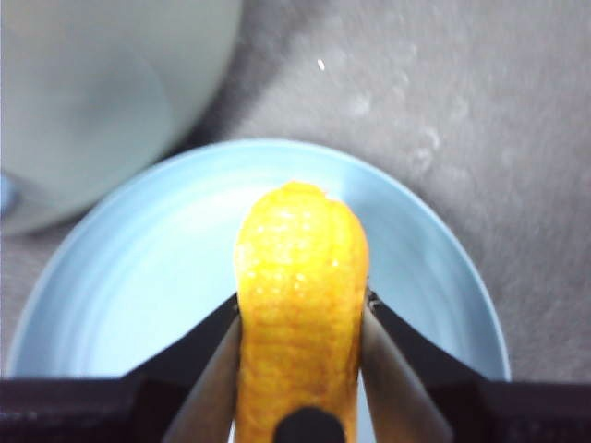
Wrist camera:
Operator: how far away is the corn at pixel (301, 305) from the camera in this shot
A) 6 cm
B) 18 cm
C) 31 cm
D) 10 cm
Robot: D) 10 cm
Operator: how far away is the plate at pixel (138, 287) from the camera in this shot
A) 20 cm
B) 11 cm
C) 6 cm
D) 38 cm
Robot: A) 20 cm
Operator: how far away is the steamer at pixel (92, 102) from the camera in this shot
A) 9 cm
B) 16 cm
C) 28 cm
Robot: B) 16 cm
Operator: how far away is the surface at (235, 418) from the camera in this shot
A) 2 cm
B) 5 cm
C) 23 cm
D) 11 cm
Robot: D) 11 cm
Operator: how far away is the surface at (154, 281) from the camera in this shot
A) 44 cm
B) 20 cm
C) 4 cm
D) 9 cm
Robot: B) 20 cm
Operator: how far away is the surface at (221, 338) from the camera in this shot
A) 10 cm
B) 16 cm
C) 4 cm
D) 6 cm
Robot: A) 10 cm
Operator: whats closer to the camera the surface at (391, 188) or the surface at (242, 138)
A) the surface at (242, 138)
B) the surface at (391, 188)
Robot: B) the surface at (391, 188)
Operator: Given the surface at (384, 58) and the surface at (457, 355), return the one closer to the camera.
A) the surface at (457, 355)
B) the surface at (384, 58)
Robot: A) the surface at (457, 355)
